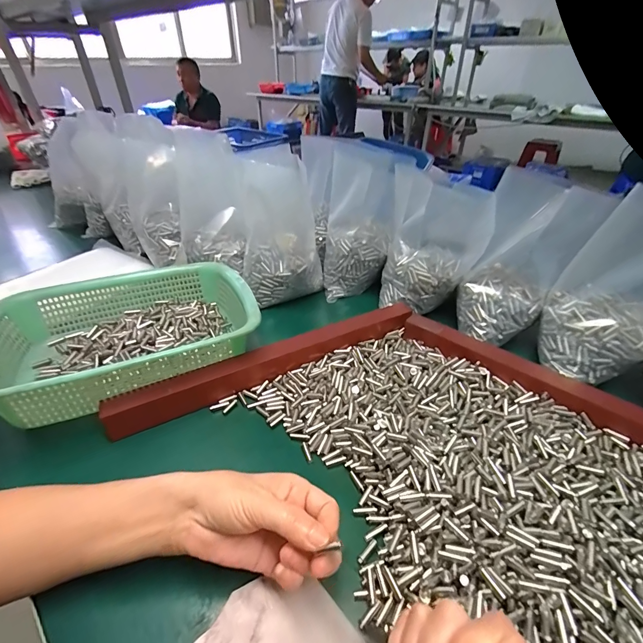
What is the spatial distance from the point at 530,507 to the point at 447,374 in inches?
6.62

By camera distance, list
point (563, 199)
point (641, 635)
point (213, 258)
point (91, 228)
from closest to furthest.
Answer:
point (641, 635)
point (563, 199)
point (213, 258)
point (91, 228)

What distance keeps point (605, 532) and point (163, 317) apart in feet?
1.693

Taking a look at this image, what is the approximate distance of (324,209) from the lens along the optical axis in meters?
0.615

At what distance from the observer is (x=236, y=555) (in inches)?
9.12

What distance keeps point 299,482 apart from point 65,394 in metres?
0.246

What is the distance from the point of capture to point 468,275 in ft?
1.566

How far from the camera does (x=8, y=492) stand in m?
0.252

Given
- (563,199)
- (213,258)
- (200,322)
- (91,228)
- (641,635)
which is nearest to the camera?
(641,635)

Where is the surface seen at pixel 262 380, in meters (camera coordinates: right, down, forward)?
(-0.072, 0.072, 0.411)

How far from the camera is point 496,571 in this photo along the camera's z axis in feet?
0.784

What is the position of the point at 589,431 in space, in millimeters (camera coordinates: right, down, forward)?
(279, 115, 351)

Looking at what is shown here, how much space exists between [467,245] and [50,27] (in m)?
1.593

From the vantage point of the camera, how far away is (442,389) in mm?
390

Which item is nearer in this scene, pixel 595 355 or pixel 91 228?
pixel 595 355

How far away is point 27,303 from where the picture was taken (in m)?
0.434

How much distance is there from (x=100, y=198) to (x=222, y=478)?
28.33 inches

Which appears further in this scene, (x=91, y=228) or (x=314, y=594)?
(x=91, y=228)

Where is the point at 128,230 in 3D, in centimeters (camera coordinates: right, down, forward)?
(-40.3, -18.9, 70.0)

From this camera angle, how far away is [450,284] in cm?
48.2

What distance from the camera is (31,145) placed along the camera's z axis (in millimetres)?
1139

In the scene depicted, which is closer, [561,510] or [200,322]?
[561,510]

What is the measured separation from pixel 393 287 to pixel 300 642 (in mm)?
421
